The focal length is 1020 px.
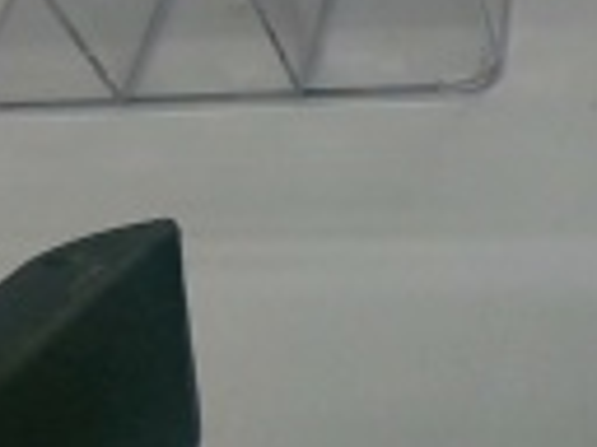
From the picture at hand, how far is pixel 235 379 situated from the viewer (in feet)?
0.639

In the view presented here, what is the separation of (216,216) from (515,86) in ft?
0.222

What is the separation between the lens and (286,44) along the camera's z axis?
0.227 m

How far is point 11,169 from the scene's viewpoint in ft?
0.802

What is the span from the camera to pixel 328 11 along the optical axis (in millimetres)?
216

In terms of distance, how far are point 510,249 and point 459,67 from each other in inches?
1.94

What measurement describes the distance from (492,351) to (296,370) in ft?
0.118

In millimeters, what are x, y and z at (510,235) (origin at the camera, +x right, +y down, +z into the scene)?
(41, 2, 193)

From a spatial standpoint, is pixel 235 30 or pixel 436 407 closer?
pixel 436 407

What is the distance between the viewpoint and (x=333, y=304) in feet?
0.646

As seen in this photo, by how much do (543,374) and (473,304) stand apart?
0.065 ft

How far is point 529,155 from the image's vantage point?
7.95 inches

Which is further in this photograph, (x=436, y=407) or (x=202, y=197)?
(x=202, y=197)

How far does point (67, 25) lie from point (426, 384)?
0.108m

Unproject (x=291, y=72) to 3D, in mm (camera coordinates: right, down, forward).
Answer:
(-1, -33, 230)

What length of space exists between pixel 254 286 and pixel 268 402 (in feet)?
0.084

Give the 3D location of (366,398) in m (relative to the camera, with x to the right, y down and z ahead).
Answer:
(0.012, 0.031, 0.184)

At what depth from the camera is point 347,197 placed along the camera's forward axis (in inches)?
8.29

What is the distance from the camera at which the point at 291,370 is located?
19.2 cm

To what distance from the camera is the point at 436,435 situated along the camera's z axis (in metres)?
0.175
